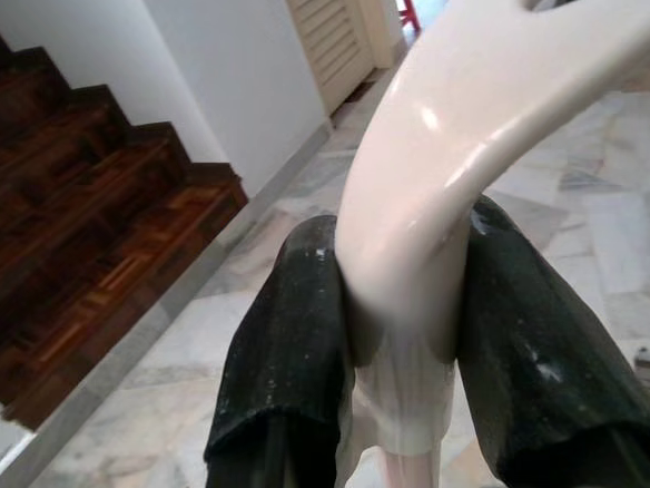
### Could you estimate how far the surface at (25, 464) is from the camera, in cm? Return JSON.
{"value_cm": 104.2}

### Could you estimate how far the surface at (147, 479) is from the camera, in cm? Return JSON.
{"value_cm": 96.8}

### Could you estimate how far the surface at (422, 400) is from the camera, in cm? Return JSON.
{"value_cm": 8.9}

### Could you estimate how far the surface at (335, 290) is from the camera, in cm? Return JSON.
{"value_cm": 6.8}

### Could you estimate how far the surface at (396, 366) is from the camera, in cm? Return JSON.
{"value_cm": 7.8}

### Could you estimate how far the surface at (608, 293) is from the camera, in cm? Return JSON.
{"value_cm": 91.7}

